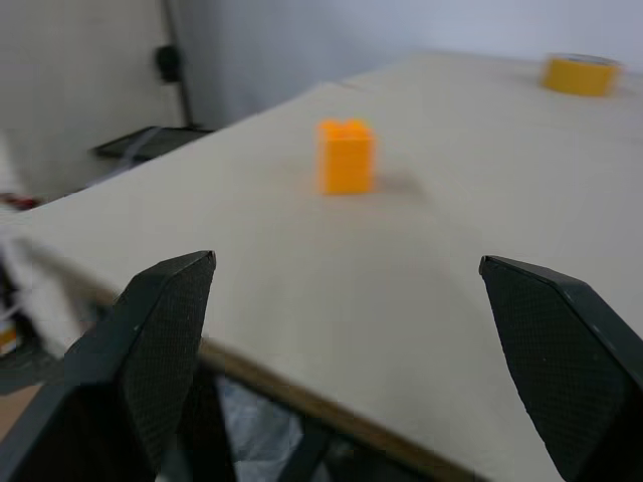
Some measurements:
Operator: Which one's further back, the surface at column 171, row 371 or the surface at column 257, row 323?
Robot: The surface at column 257, row 323
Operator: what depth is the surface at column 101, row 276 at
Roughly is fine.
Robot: Roughly 8 in
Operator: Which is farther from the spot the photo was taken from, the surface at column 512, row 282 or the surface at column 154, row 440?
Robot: The surface at column 512, row 282
